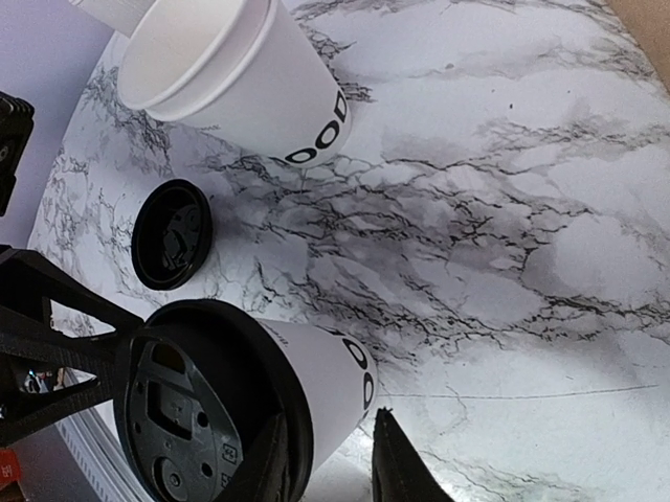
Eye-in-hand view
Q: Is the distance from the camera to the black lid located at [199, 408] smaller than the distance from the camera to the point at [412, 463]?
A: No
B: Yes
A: A
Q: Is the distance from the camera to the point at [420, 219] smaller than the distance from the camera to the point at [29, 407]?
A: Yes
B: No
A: B
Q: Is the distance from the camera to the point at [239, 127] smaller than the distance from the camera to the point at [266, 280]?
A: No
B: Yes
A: B
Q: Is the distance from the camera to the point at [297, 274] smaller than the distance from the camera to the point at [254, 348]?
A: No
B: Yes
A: A
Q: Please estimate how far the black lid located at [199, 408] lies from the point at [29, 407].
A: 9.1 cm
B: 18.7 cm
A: A
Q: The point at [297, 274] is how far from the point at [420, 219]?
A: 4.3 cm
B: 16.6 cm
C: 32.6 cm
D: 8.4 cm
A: D
